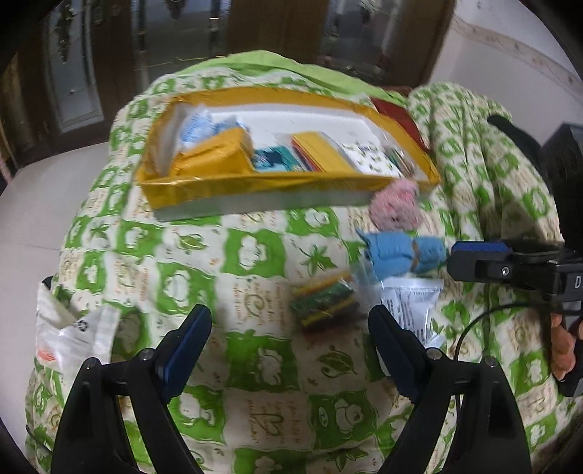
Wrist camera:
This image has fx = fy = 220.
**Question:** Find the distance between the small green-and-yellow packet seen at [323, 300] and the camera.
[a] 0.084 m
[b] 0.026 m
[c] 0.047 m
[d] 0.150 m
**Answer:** d

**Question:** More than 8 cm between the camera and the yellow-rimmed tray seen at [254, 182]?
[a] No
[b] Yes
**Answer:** b

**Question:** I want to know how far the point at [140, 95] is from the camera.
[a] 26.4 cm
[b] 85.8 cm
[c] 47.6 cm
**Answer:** a

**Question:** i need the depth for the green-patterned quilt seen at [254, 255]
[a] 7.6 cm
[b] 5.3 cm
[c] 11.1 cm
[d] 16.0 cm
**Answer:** d

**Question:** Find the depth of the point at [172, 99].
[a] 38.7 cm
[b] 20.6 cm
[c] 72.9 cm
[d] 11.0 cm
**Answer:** b

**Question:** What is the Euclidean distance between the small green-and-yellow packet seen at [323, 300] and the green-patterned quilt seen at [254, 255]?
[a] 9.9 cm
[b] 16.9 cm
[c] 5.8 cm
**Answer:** c

